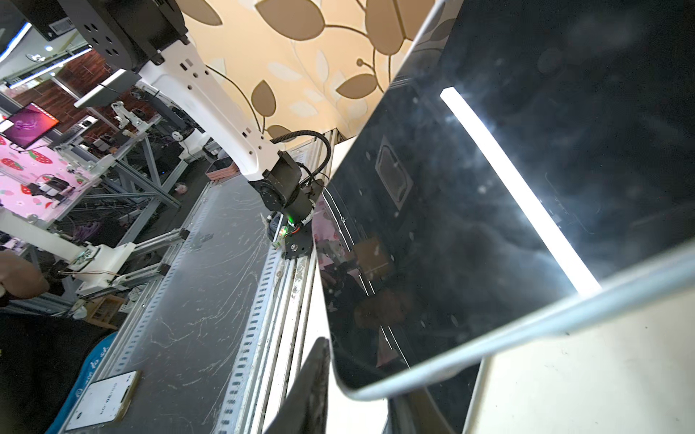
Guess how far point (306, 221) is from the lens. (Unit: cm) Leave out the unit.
51.5
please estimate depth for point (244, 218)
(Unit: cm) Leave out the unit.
66.4
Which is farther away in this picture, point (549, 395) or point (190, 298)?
point (190, 298)
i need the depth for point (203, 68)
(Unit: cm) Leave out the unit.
34.0
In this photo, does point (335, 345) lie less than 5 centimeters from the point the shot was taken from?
nope
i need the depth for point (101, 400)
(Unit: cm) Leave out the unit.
47.8
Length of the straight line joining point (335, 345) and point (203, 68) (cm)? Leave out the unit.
40.0
